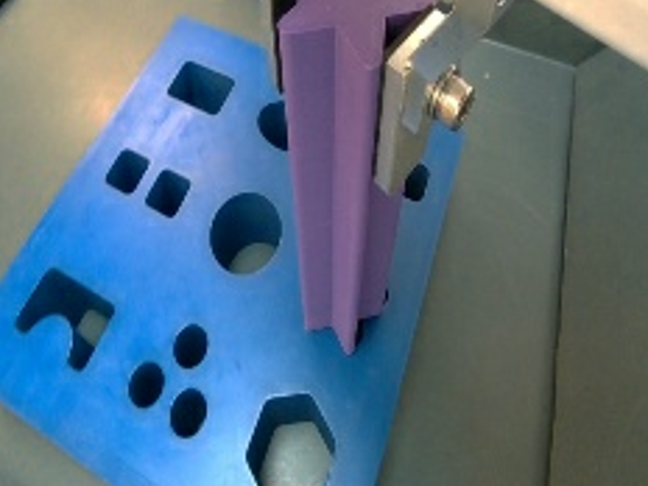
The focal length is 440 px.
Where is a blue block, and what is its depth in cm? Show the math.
Position in the image: (121, 330)
Edge pixels: (46, 217), (400, 377)
Apparent size = √((400 - 46)² + (377 - 217)²) = 388 px
Real size ≈ 22.6 cm
Depth = focal length · real size / apparent size = 440 · 22.6 / 388 = 25.6 cm
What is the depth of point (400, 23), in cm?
11.7
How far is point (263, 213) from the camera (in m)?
0.29
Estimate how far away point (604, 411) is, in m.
0.24
